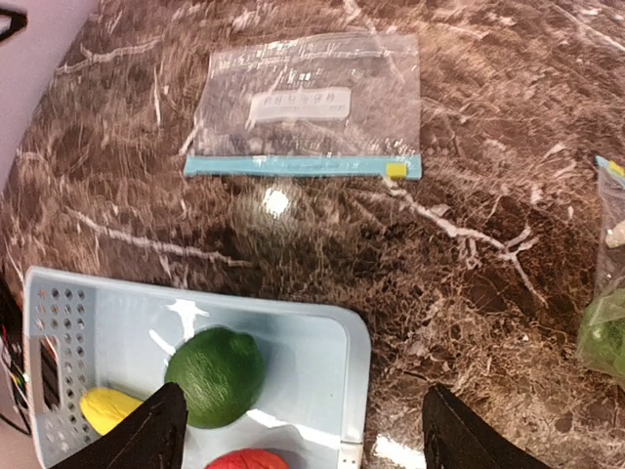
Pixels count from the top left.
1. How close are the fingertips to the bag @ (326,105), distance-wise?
22.7 cm
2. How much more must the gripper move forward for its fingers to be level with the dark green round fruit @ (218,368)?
7.5 cm
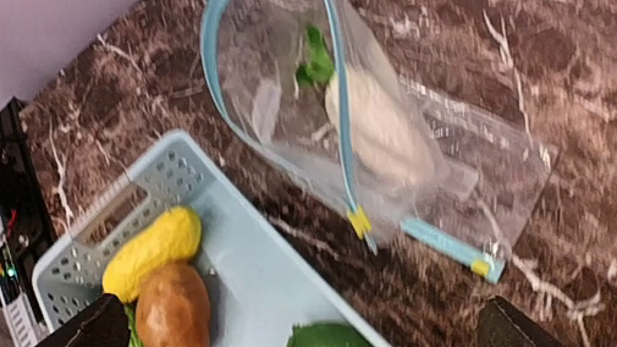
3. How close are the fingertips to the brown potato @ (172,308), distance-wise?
24.9 cm
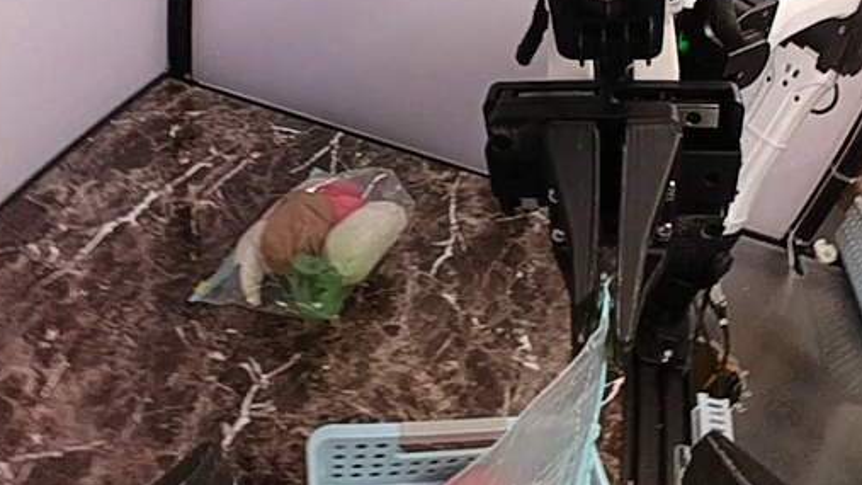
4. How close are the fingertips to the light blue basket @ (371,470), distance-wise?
35.6 cm
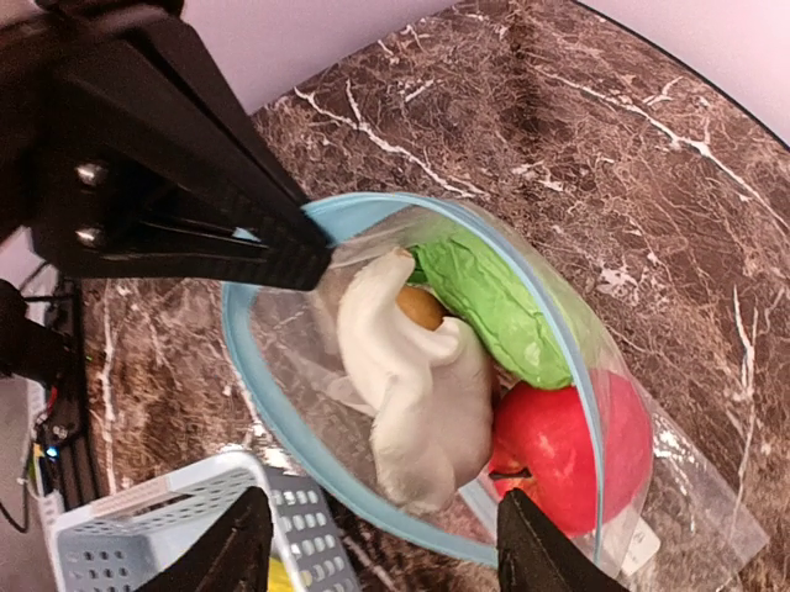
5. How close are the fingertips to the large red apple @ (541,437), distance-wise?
8.3 cm
